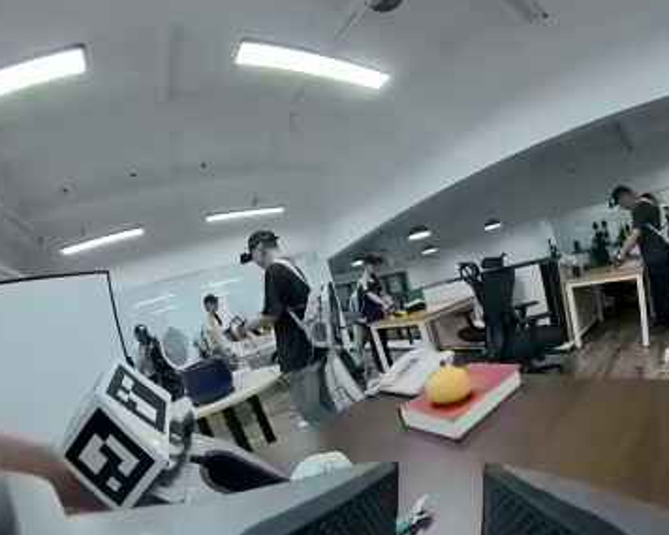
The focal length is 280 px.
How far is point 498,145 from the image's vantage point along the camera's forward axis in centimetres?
261.7

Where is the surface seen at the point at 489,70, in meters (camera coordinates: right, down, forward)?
(1.435, -2.227, 2.530)

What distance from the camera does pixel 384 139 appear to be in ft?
13.377

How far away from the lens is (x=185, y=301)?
15.106 ft

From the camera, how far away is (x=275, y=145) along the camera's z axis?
4.260m

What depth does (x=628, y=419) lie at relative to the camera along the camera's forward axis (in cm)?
23.8

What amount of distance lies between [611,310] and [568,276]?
5.160 ft

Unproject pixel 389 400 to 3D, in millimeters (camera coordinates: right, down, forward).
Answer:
(143, 384, 751)

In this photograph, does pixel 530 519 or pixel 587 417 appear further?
pixel 587 417

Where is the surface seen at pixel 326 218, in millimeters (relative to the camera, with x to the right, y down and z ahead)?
(-179, -964, 5877)

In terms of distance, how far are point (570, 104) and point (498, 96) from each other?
2.562 feet

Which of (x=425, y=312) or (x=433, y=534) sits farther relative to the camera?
(x=425, y=312)

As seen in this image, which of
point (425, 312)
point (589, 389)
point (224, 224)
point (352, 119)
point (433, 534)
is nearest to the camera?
point (433, 534)

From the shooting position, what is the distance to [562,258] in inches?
90.81

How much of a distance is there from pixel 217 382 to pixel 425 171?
3.272 metres

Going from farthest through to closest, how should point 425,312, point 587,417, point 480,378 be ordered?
point 425,312 > point 480,378 > point 587,417

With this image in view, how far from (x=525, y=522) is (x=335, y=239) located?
18.798 ft

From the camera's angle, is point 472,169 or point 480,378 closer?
point 480,378

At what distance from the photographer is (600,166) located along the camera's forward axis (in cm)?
367.9

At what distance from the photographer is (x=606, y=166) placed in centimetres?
359.5

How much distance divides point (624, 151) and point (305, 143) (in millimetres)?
5464

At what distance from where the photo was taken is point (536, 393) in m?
0.462

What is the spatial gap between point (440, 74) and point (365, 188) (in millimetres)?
2068
